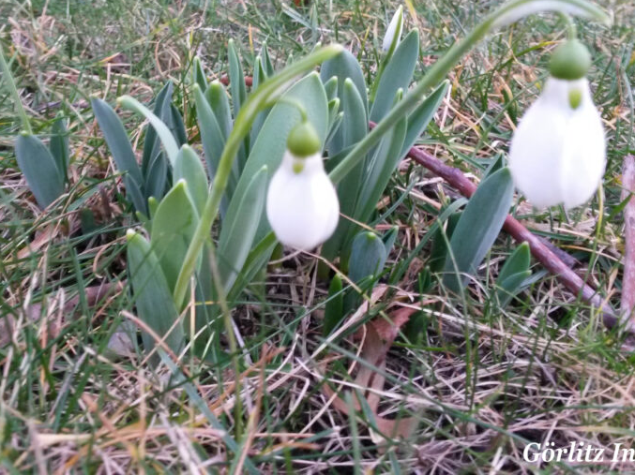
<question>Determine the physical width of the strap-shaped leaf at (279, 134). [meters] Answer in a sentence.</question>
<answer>A gripper closing on the strap-shaped leaf at (279, 134) needs an opening of about 0.016 m.</answer>
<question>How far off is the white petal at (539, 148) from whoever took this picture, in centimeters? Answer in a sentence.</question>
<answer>Looking through the camera, the white petal at (539, 148) is about 18.6 cm away.</answer>
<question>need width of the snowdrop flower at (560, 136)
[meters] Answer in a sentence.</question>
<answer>The width of the snowdrop flower at (560, 136) is 0.018 m.</answer>
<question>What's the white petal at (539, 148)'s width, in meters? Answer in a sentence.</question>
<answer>Measured across, the white petal at (539, 148) comes to 0.010 m.</answer>
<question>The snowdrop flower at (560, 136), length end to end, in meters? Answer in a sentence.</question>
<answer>The maximum extent of the snowdrop flower at (560, 136) is roughly 0.034 m.</answer>
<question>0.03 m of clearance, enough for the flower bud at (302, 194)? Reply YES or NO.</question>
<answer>YES</answer>
